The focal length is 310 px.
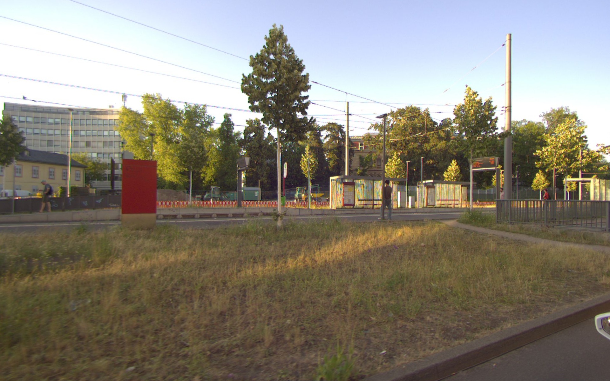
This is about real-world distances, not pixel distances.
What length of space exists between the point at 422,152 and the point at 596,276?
67661 mm

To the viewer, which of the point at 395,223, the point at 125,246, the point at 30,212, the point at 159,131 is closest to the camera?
the point at 125,246

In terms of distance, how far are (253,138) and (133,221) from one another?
59.3 m

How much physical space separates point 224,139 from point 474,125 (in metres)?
57.2

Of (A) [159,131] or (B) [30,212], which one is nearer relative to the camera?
(B) [30,212]

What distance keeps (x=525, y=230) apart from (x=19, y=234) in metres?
15.2

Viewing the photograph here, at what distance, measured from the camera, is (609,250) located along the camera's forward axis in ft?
28.7

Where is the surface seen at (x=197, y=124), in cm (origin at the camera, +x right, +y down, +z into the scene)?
(-2161, -1285, 6151)

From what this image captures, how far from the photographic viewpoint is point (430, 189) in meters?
33.4

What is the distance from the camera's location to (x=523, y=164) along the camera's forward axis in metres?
77.5

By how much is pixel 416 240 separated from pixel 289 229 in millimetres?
3710

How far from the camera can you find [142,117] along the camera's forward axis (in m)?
64.2

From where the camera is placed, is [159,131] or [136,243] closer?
[136,243]

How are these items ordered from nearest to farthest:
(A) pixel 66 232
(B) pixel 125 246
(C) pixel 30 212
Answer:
(B) pixel 125 246
(A) pixel 66 232
(C) pixel 30 212

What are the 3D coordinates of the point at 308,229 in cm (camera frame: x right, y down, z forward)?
(2, 107, 951)

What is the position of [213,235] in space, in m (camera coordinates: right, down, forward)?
(-2.50, 1.10, 8.37)

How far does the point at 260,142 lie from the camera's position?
67.0 meters

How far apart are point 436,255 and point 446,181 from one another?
30.2 metres

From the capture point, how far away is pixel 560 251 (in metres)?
7.84

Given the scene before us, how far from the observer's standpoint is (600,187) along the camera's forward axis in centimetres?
2645

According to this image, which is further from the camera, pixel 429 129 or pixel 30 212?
pixel 429 129

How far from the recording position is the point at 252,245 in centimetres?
728

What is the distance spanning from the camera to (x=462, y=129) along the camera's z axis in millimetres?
14774
